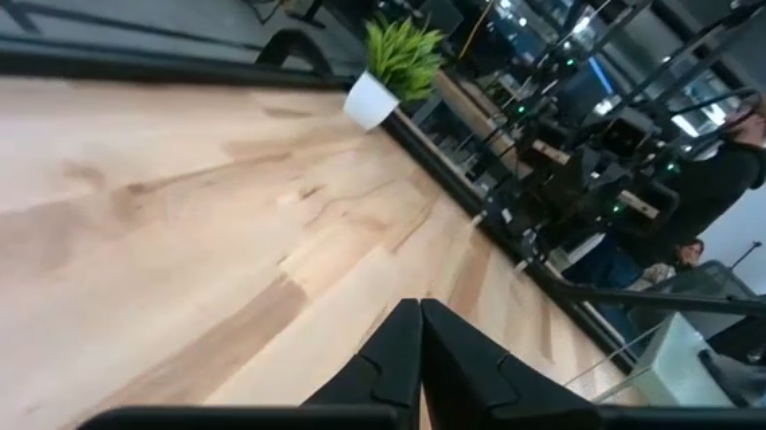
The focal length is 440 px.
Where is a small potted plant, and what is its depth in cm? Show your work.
Position in the image: (403, 59)
Opposite edges: (367, 68), (432, 86)
Size in the image = sqrt((432 - 367)^2 + (86 - 68)^2) = 67 px
Real size: about 10.7 cm
Distance = focal length * real size / size in the image = 440 * 10.7 / 67 = 70.3 cm
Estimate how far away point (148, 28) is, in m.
2.19
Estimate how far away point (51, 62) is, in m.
0.29
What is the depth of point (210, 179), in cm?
34.7
